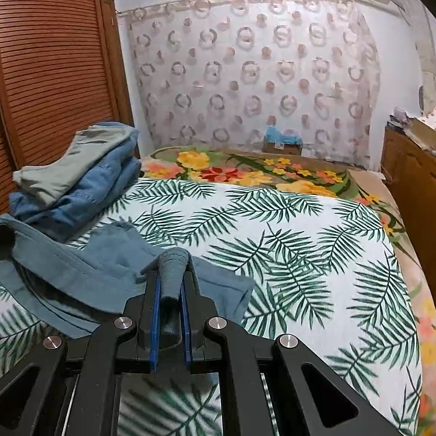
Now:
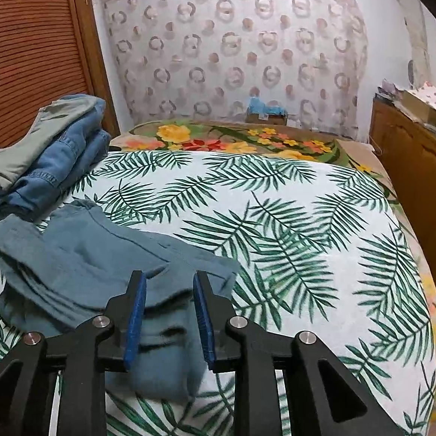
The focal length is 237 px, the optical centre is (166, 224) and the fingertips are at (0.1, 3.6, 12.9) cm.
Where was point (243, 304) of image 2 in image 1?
[256, 313]
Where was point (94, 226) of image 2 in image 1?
[131, 244]
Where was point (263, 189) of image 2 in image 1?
[277, 220]
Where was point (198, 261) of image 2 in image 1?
[221, 278]
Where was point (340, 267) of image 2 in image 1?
[337, 287]
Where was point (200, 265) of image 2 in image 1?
[222, 280]
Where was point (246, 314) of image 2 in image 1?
[258, 321]
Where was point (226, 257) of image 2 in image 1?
[244, 276]
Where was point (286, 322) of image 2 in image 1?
[290, 328]
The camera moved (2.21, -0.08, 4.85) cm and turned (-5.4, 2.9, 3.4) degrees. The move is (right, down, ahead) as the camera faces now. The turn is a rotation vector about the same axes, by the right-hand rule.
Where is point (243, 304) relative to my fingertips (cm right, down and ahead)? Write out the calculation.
Same point in image 1: (256, 313)
Lens distortion: too large to triangulate
Depth ≈ 17.2 cm
Right of the camera ≈ 6.0 cm
Down from the camera ≈ 6.4 cm
From the fingertips = (right, down, depth) − fingertips = (6.0, 6.4, 17.2) − (0.1, 3.6, 12.9) = (5.9, 2.8, 4.3) cm
Between the fingers? no
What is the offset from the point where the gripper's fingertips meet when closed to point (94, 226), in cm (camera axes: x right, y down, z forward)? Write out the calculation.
Same point in image 1: (131, 244)
Lens distortion: too large to triangulate
Depth ≈ 25.5 cm
Right of the camera ≈ -8.0 cm
Down from the camera ≈ 0.2 cm
From the fingertips = (right, down, depth) − fingertips = (-8.0, 0.2, 25.5) − (0.1, 3.6, 12.9) = (-8.1, -3.4, 12.6) cm
Between the fingers? no
